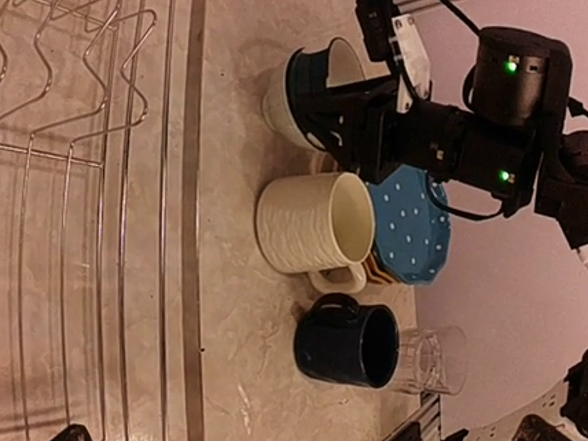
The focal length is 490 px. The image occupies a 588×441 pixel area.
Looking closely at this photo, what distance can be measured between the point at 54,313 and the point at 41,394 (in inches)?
2.24

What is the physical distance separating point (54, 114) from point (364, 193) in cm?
31.2

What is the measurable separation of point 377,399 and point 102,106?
53.1 centimetres

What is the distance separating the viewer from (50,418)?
0.285 meters

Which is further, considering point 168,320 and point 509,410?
point 509,410

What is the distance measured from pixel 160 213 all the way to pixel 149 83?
0.363 feet

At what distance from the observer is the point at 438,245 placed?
2.133 ft

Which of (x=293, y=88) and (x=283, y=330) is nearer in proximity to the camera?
(x=293, y=88)

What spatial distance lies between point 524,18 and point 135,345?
2.581 feet

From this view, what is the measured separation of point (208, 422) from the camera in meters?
0.401

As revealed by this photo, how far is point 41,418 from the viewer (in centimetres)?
28.0

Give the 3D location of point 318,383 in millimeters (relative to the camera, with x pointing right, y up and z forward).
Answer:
(28, -189, 541)

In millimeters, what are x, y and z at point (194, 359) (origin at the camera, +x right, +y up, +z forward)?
(-85, -119, 399)

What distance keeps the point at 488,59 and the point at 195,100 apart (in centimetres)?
25.7

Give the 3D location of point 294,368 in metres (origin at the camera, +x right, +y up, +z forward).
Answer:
(0.001, -0.160, 0.508)

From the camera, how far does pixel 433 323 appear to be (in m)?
0.850

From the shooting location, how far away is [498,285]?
77.9 centimetres

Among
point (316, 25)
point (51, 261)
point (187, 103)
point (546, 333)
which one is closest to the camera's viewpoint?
point (51, 261)

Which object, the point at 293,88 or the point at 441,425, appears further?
the point at 441,425

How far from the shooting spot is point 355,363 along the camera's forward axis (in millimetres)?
464

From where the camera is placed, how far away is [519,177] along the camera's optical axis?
0.332 meters

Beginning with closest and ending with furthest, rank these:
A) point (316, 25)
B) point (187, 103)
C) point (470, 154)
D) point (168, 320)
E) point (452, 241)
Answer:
point (470, 154) → point (168, 320) → point (187, 103) → point (316, 25) → point (452, 241)

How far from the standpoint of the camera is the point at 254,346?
1.521 ft
